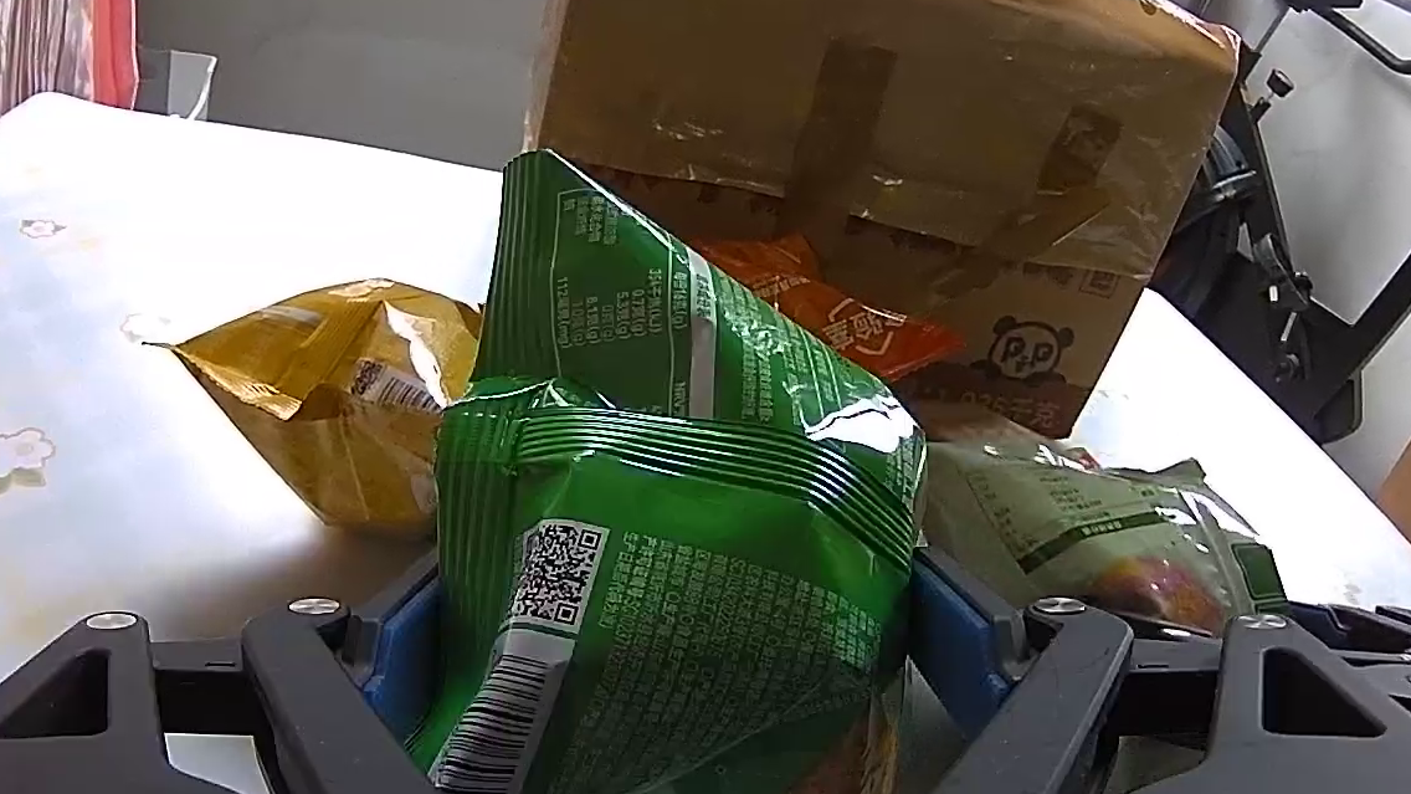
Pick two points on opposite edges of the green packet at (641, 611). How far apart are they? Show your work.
Physical span ≈ 6.1 cm
Opposite edges: (443, 594), (900, 634)
Apparent span = sqrt((900 - 443)^2 + (634 - 594)^2) = 459 px
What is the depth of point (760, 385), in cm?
12.7
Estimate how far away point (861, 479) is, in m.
0.122
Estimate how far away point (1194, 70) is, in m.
0.350
